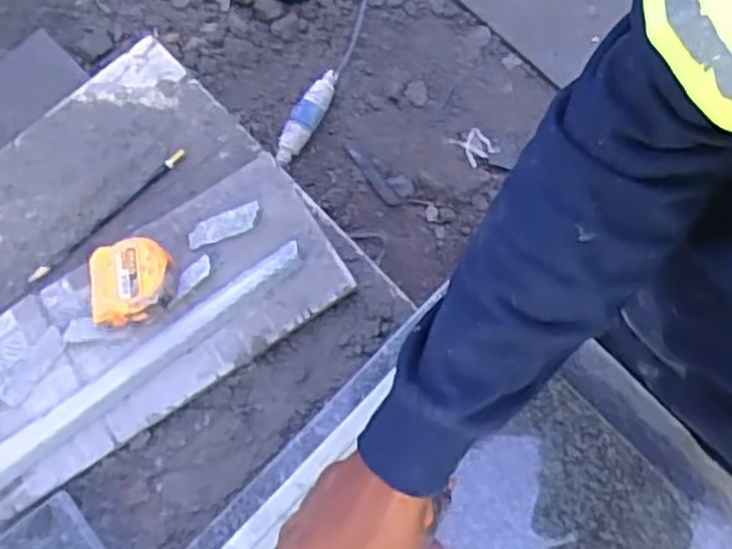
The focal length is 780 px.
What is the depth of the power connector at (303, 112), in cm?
143.9
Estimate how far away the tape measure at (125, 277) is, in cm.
57.4
